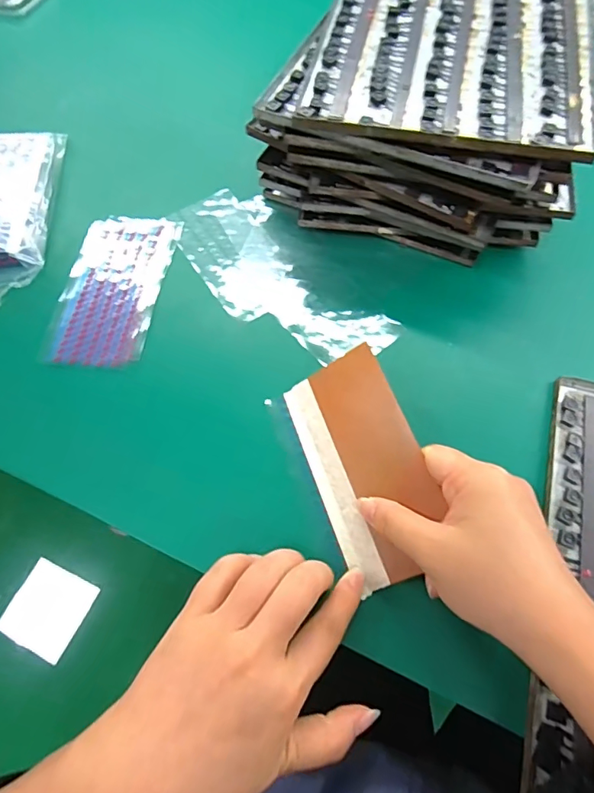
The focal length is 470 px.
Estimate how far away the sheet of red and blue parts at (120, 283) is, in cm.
35.8
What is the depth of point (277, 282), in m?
0.36
